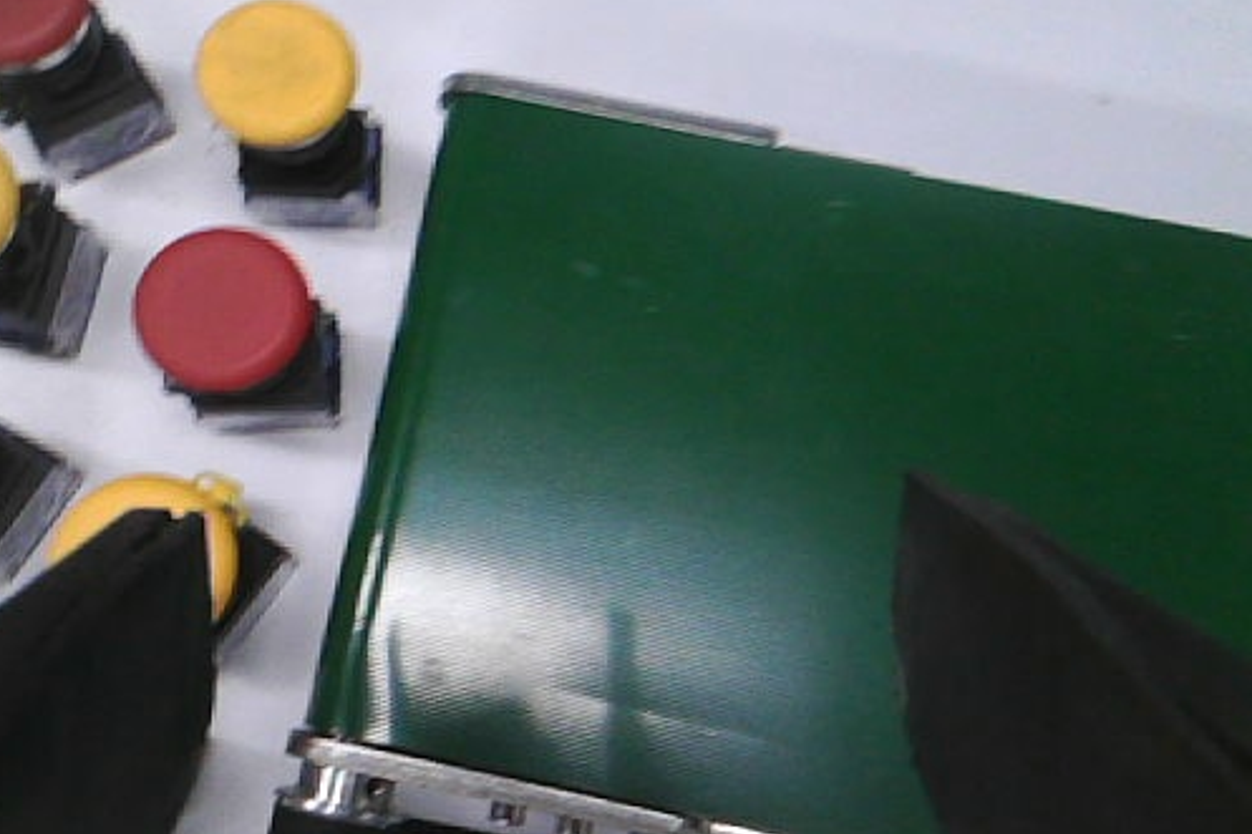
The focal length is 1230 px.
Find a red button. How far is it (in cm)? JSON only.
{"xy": [225, 301], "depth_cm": 26.9}
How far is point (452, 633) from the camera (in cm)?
25.7
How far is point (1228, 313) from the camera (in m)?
0.282
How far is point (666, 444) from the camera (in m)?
0.270
